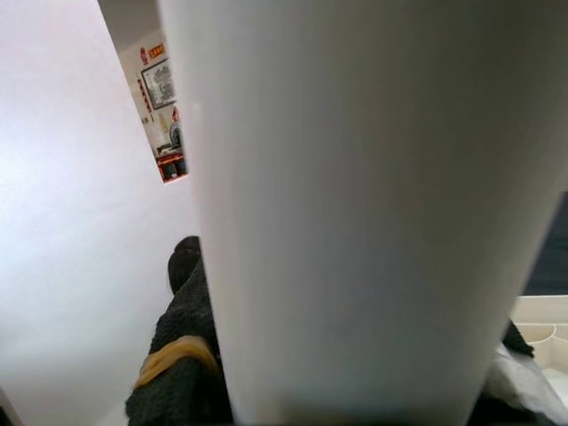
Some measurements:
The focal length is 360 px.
the spot at pixel column 477, row 222 z-depth: 1.9 inches.
the spot at pixel column 499, row 168 depth from viewpoint: 1.7 inches.
Euclidean distance the spot at pixel column 477, row 222 to the spot at pixel column 305, row 389: 1.5 inches.
